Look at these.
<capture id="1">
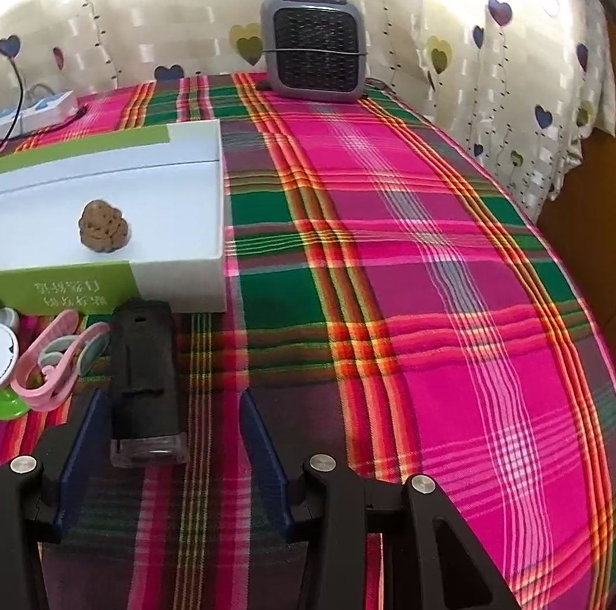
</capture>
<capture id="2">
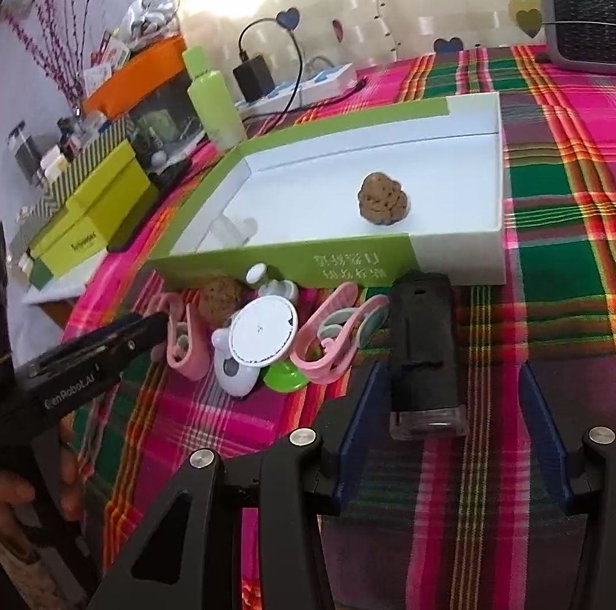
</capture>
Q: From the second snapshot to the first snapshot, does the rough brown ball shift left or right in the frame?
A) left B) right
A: A) left
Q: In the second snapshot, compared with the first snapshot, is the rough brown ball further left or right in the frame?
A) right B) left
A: A) right
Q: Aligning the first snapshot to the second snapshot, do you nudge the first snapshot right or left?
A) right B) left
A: A) right
